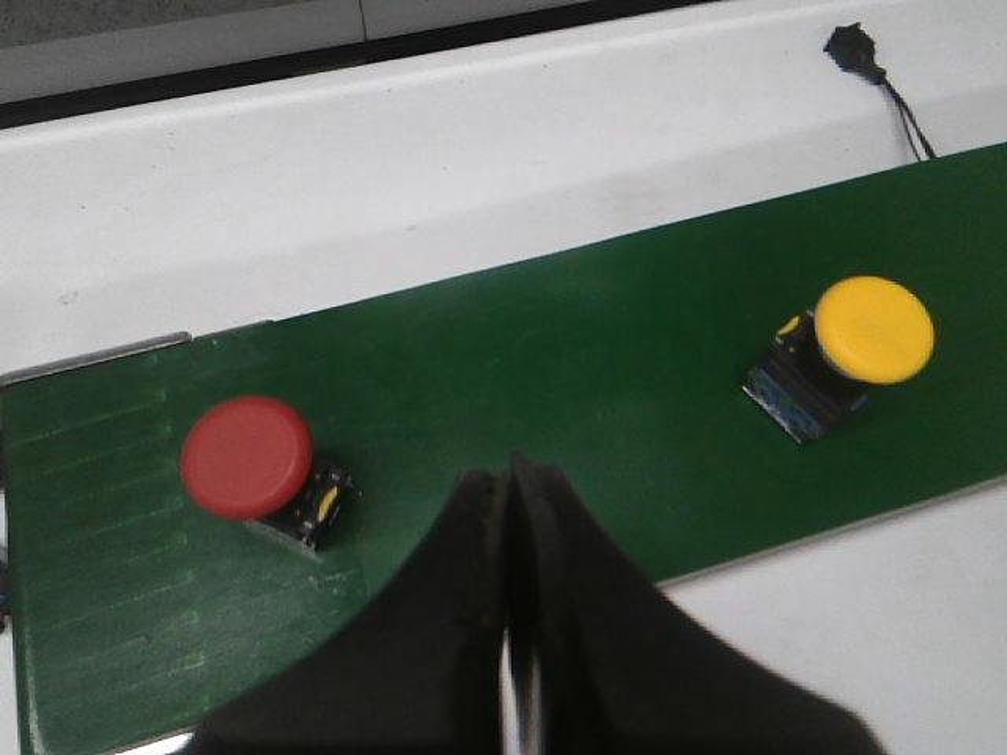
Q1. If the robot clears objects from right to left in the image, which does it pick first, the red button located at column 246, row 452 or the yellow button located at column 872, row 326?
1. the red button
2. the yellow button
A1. 2.

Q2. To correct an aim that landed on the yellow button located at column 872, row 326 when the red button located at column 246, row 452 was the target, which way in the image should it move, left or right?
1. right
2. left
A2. 2.

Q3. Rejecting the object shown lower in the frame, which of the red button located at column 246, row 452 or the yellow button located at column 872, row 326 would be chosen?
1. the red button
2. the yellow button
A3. 2.

